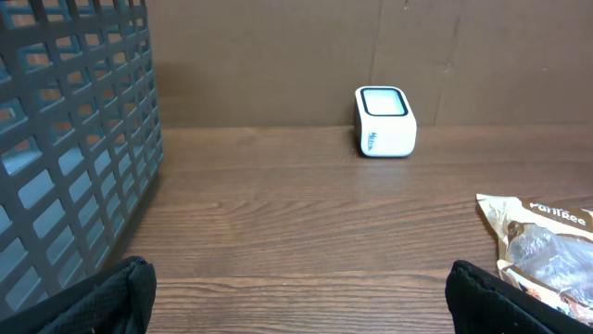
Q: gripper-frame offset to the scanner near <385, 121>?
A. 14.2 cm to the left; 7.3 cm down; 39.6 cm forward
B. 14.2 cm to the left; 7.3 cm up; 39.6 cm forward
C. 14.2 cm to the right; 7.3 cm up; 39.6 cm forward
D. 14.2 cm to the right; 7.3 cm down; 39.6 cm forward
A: D. 14.2 cm to the right; 7.3 cm down; 39.6 cm forward
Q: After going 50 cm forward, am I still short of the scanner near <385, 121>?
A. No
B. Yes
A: A. No
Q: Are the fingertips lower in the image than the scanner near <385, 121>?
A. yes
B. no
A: A. yes
